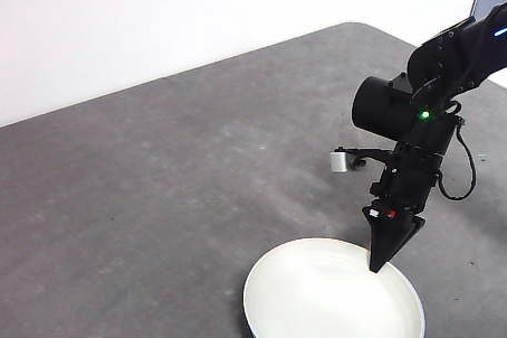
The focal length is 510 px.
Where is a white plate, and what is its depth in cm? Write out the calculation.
Location: (338, 324)
Edge pixels: (246, 314), (422, 314)
Apparent span = 422 - 246 = 176 px
Real span ≈ 19.8 cm
Distance from the camera = focal length * real span / apparent span = 510 * 19.8 / 176 = 57.4 cm
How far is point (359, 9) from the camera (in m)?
1.267
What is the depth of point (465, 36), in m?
0.496
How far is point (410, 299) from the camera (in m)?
0.593
